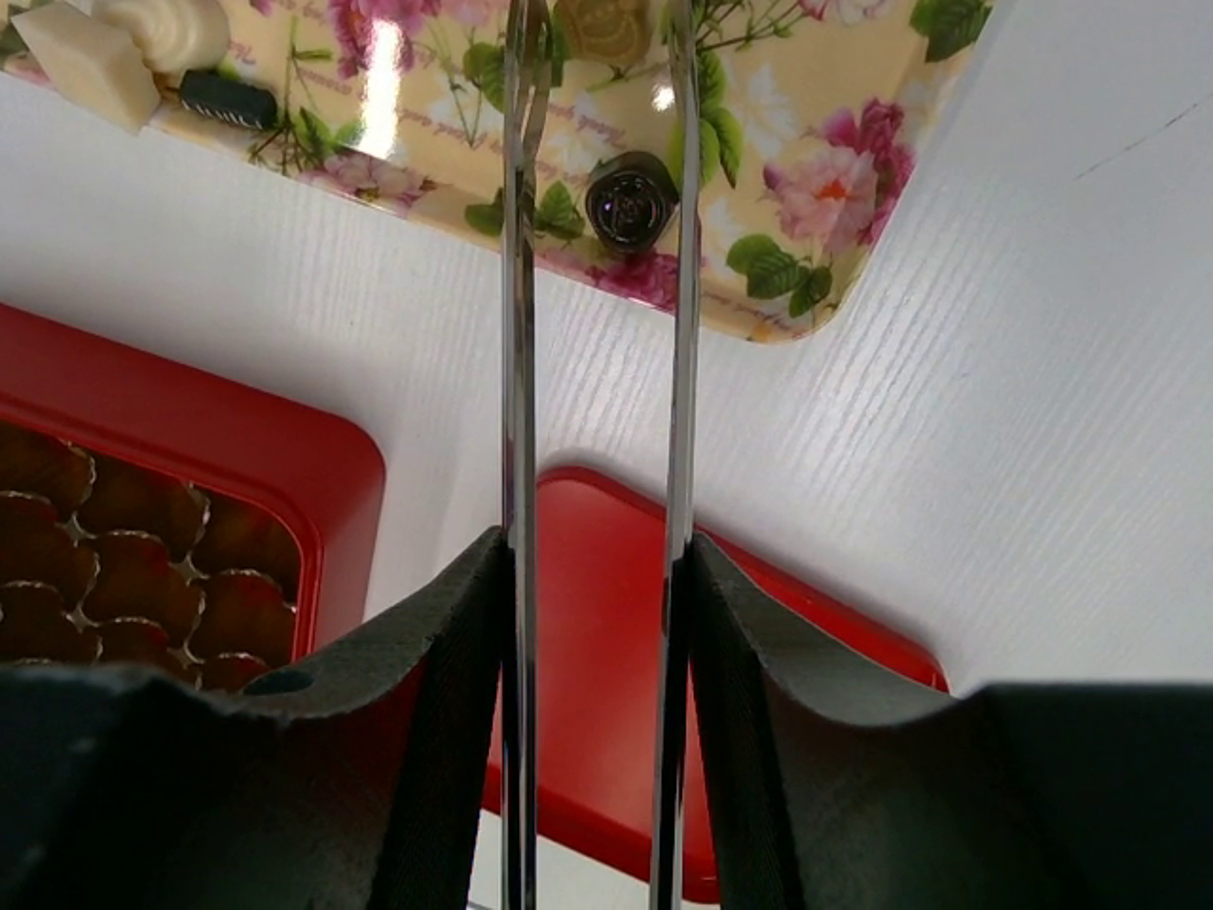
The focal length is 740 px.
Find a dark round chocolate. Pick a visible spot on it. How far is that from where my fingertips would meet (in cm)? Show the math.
Where the fingertips would meet: pixel (595, 543), depth ~ 14.9 cm
Dark round chocolate: pixel (633, 198), depth ~ 21.2 cm
Ahead = object depth - fingertip depth = 21.2 - 14.9 = 6.3 cm
Right of the fingertips ~ 1.0 cm
Down from the fingertips ~ -9.1 cm
Straight-line distance = sqrt(ahead**2 + right**2 + down**2) = sqrt(6.3**2 + 1.0**2 + (-9.1)**2) = 11.1 cm
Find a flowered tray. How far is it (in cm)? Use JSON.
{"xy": [823, 93], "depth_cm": 20.5}
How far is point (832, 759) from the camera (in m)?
0.050
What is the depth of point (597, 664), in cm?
31.1
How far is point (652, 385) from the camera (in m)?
0.255
